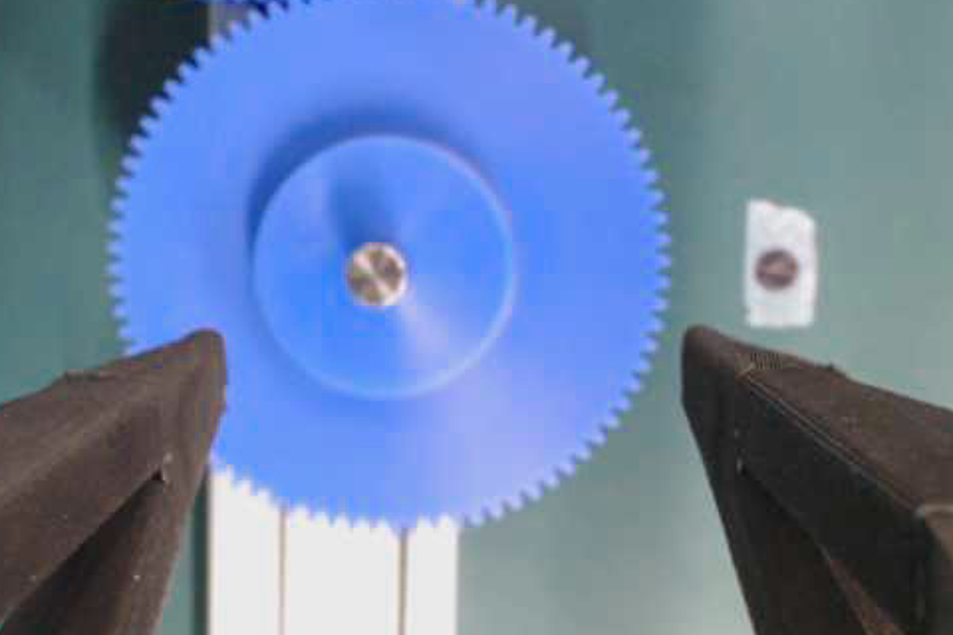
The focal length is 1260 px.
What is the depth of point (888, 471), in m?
0.107
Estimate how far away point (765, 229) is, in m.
0.324
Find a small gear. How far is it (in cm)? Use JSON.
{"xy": [386, 187], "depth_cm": 26.4}
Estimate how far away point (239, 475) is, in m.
0.282
